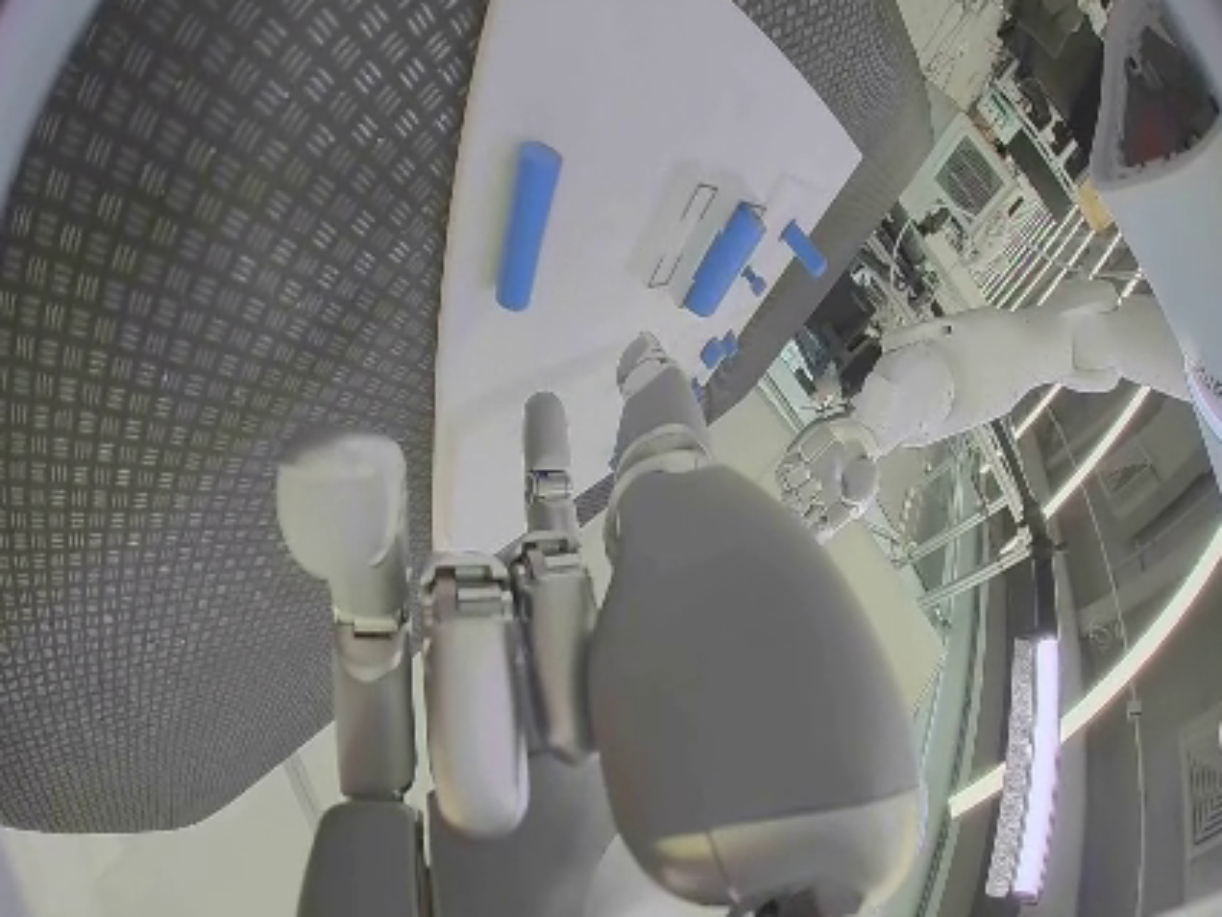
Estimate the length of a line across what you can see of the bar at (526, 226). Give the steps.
Physical span ≈ 5.0 cm
Opposite edges: (512, 310), (541, 145)
Apparent span = √((541 − 512)² + (310 − 145)²) = 168 px
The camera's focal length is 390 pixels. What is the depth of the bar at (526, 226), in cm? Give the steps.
Distance = focal length × physical span / apparent span = 390 × 5.0 / 168 = 11.6 cm
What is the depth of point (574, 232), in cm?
14.8
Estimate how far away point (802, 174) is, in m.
0.232
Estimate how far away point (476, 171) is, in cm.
9.9
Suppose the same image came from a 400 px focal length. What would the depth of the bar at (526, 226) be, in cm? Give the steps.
Distance = focal length × physical span / apparent span = 400 × 5.0 / 168 = 11.9 cm
